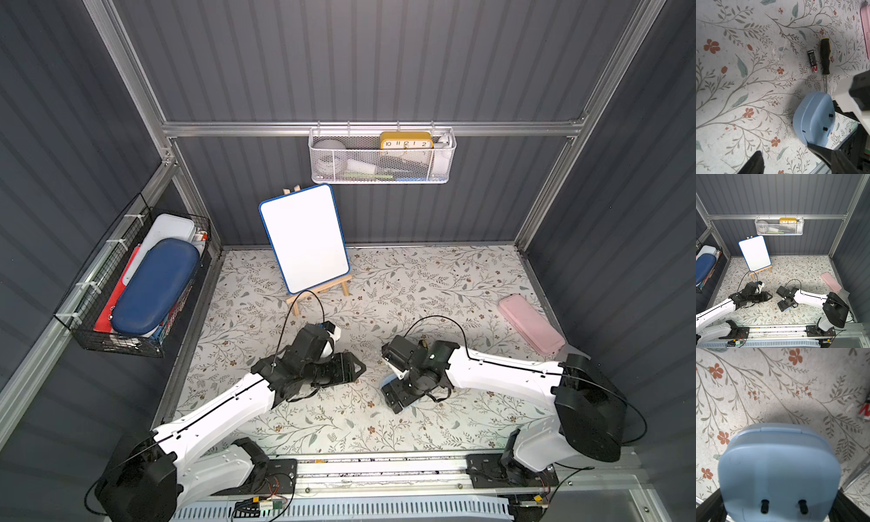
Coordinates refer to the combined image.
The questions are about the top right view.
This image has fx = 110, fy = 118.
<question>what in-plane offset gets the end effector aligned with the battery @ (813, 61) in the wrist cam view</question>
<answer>Right 38 millimeters, up 30 millimeters</answer>
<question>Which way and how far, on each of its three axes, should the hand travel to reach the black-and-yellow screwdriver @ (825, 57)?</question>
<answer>Right 69 millimeters, up 32 millimeters, forward 215 millimeters</answer>
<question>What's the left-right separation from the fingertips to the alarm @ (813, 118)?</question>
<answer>Right 28 millimeters</answer>
